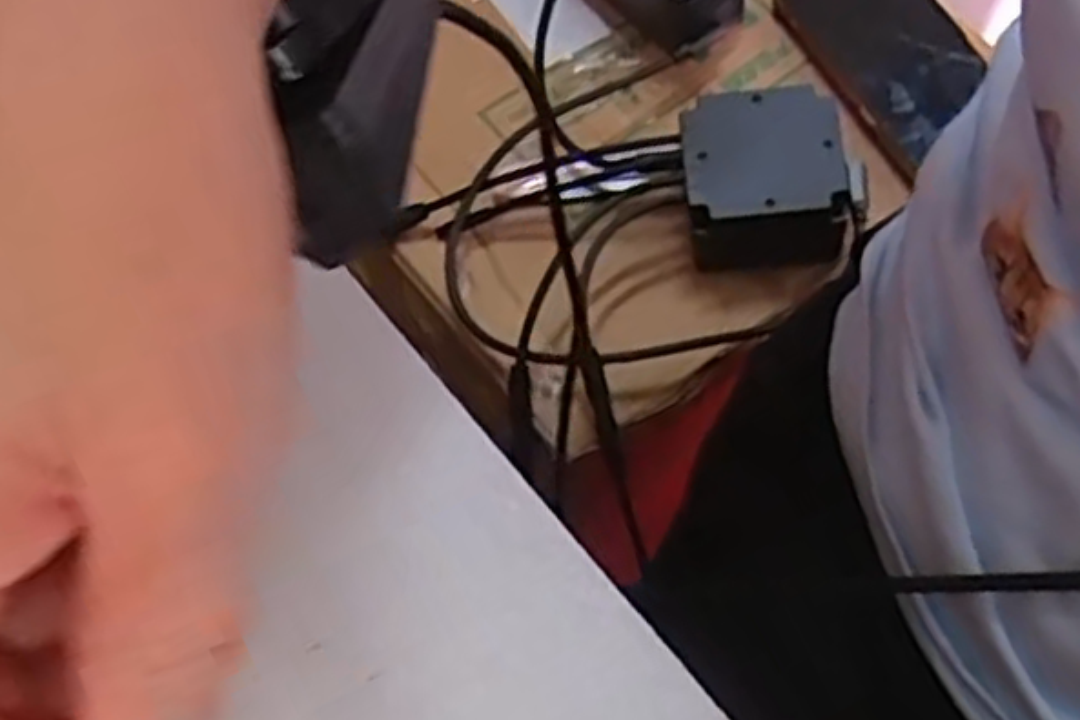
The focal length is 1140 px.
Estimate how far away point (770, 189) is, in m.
0.546
